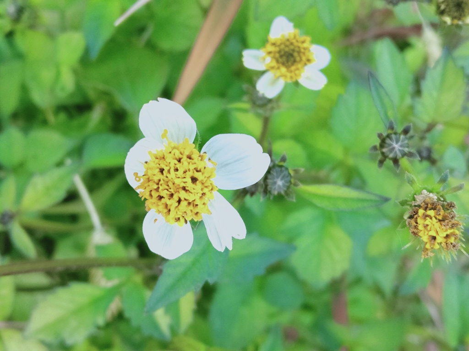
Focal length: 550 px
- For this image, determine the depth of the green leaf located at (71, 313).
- 5.4 inches
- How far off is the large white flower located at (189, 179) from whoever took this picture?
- 4.0 inches
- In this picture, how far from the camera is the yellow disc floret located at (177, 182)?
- 4.0 inches
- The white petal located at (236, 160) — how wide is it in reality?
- 0.4 inches
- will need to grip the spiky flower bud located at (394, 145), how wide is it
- 0.4 inches
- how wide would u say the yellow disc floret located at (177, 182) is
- 0.6 inches
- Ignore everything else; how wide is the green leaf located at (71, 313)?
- 0.5 inches
